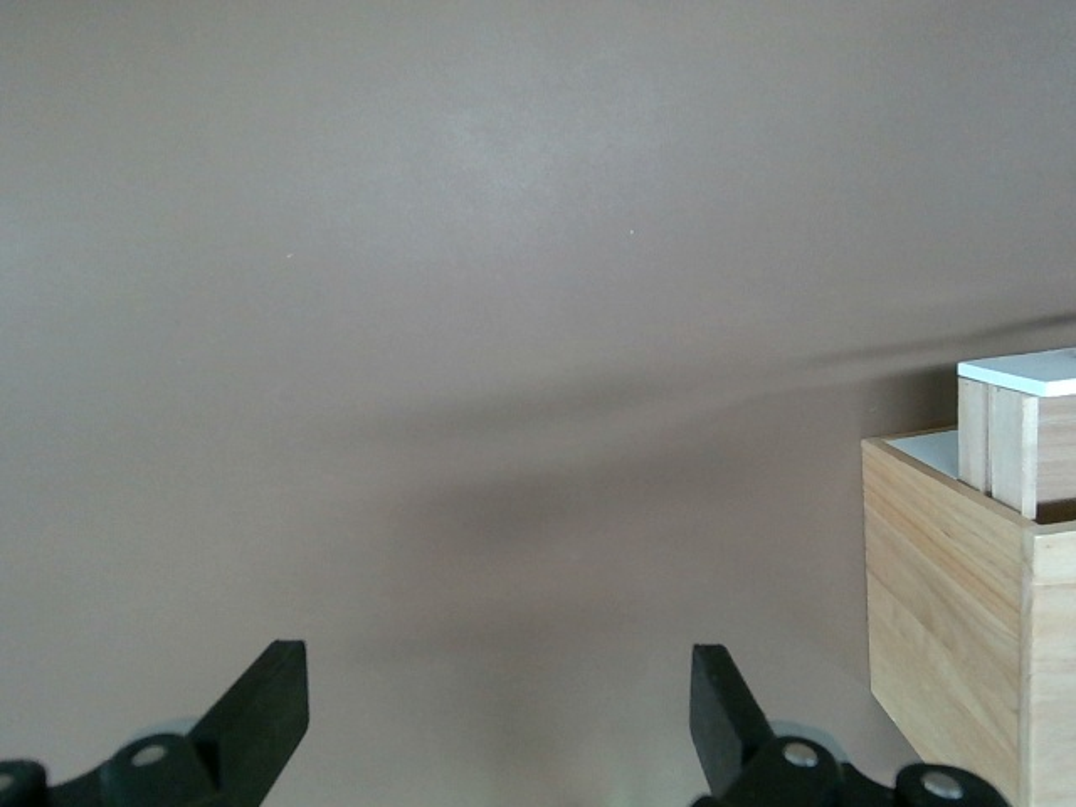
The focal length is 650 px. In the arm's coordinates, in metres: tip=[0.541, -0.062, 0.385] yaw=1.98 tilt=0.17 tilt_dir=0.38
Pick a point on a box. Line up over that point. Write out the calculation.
Box: at (969, 580)
Spot straight below the gripper: (532, 365)
Offset right in the picture ≈ 0.297 m
Offset up in the picture ≈ -0.127 m
Picture right, in the arm's axes = (cos(yaw), sin(yaw)) = (cos(1.98), sin(1.98)) = (-0.398, 0.917)
Picture up, in the arm's axes = (-sin(yaw), cos(yaw)) = (-0.917, -0.398)
Move = offset right · picture right + offset up · picture up = 0.297 · (-0.398, 0.917) + (-0.127) · (-0.917, -0.398) = (-0.002, 0.323) m
Goal = tip + move = (0.541, -0.062) + (-0.002, 0.323) = (0.539, 0.261) m
Length of the move = √((-0.002)² + 0.323²) = 0.323 m
Lined up before the move (within 0.02 m)? 0.323 ≥ 0.02, so no
